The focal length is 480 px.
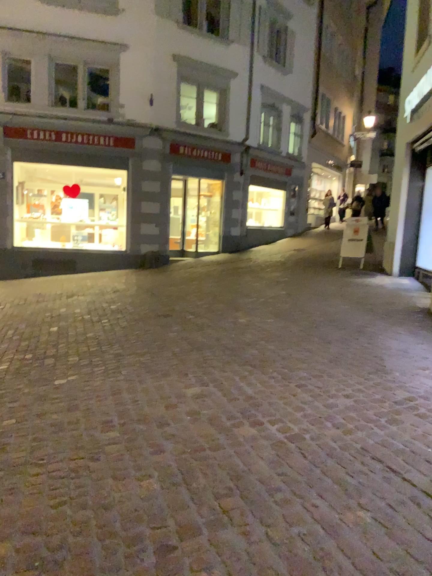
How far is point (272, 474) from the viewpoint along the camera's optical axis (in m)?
2.31

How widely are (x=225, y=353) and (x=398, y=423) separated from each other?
188 cm

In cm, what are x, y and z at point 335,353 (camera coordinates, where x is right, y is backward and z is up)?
(107, -424, -64)

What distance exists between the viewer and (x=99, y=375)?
399cm

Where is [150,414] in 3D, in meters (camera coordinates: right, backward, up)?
(-0.42, -3.15, -0.87)

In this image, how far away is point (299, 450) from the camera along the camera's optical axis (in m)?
2.53

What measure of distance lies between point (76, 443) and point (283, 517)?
54.5 inches

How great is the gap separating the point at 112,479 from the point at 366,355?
255cm

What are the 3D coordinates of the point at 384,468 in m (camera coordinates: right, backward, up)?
(0.82, -2.31, -0.90)

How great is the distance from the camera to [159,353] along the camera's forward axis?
4.50 meters

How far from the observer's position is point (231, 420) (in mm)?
2959

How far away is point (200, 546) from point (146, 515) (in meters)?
0.33

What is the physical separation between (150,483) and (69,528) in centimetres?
43

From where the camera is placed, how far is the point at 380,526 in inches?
74.4

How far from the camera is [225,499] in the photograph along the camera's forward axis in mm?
2135

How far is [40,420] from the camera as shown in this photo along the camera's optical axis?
10.4 ft

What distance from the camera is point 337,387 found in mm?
3406
